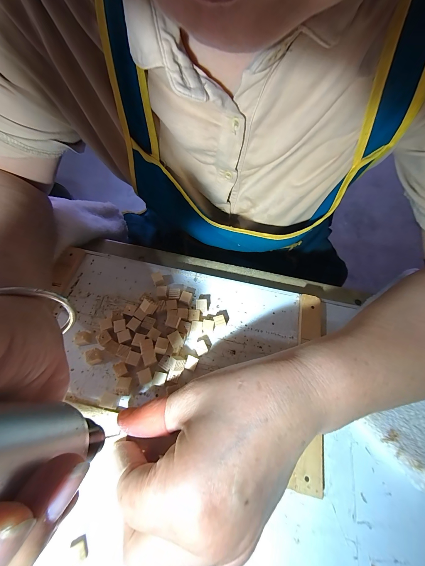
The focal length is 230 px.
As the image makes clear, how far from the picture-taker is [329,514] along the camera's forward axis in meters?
0.16

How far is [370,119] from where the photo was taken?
0.16 meters

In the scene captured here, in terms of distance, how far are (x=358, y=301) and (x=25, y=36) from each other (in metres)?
0.36

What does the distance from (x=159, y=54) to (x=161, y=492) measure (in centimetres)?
22.1

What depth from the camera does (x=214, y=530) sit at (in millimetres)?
94

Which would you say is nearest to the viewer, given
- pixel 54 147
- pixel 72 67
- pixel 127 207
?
pixel 72 67

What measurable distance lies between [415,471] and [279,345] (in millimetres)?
116

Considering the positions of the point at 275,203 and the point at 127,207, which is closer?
the point at 275,203

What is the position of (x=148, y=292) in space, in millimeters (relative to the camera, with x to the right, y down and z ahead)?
(-65, 10, 232)

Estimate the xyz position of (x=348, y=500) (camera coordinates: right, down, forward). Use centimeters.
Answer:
(9.6, 15.3, 16.0)

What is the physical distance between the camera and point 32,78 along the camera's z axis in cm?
17.1

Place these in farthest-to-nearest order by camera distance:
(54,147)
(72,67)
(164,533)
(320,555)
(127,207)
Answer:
(127,207), (54,147), (72,67), (320,555), (164,533)

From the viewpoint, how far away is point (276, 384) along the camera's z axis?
4.89 inches

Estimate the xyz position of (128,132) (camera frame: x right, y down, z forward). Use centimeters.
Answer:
(-7.4, -13.2, 19.9)

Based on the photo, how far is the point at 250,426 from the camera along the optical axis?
0.11m

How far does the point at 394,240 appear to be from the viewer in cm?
109.1

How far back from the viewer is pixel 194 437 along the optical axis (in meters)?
0.11

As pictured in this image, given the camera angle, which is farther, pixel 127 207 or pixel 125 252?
pixel 127 207

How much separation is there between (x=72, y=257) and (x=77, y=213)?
0.232 feet

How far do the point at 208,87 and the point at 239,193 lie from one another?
0.355ft

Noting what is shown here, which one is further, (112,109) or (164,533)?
(112,109)

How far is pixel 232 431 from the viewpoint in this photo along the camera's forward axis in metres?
0.11

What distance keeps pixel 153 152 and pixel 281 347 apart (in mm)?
213
